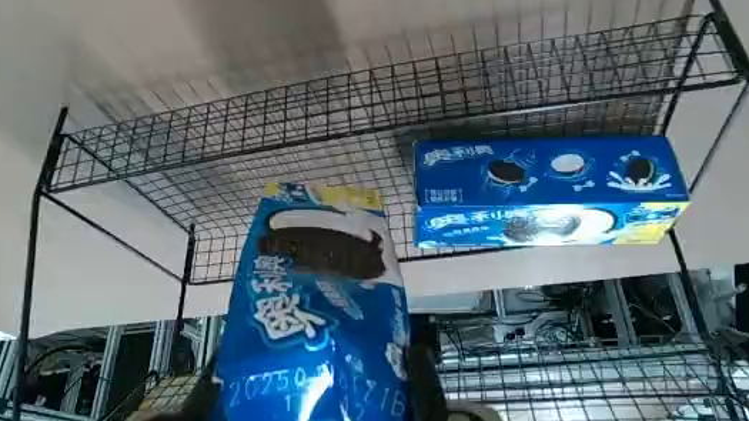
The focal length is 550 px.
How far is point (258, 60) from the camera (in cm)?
32.9
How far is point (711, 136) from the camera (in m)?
0.40
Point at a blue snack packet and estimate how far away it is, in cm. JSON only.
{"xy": [316, 358], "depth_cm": 12.8}
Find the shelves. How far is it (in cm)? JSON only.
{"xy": [383, 102], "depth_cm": 35.6}
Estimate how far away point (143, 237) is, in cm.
53.0
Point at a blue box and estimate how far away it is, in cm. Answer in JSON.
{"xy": [548, 190], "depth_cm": 35.4}
